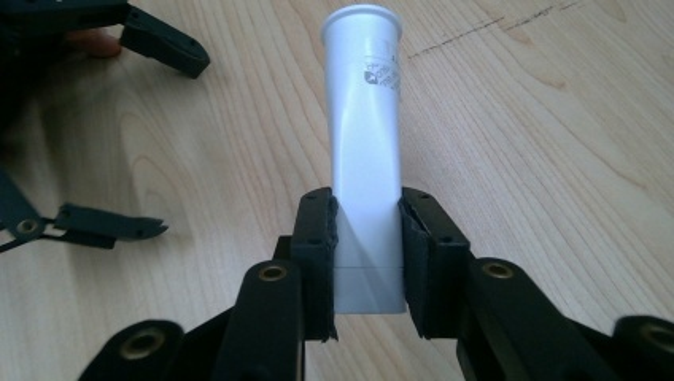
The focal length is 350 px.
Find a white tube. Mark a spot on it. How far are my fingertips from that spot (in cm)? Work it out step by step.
Where the fingertips would meet: at (363, 210), depth ≈ 11.2 cm
White tube: at (361, 27), depth ≈ 10.5 cm
Forward = object depth - fingertip depth = 10.5 - 11.2 = -0.7 cm
Right of the fingertips ≈ -0.1 cm
Down from the fingertips ≈ -5.6 cm
Straight-line distance = √(forward² + right² + down²) = √((-0.7)² + (-0.1)² + (-5.6)²) = 5.6 cm
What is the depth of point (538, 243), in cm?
16.3
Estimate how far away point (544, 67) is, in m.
0.192
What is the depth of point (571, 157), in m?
0.175
